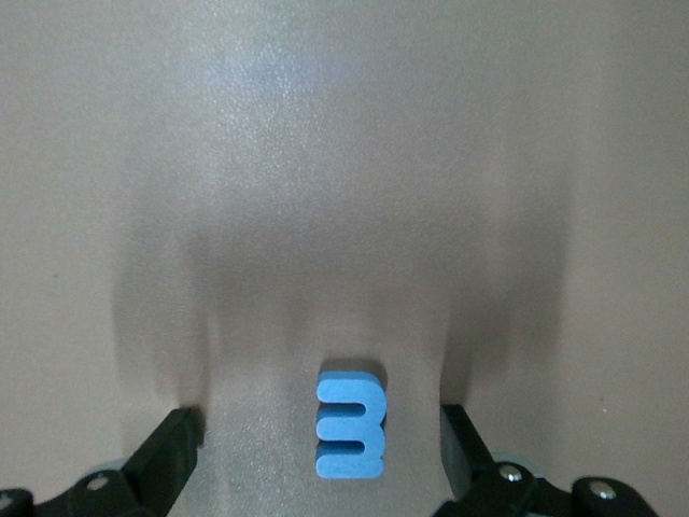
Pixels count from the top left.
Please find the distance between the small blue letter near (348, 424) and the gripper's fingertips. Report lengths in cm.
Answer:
2.2
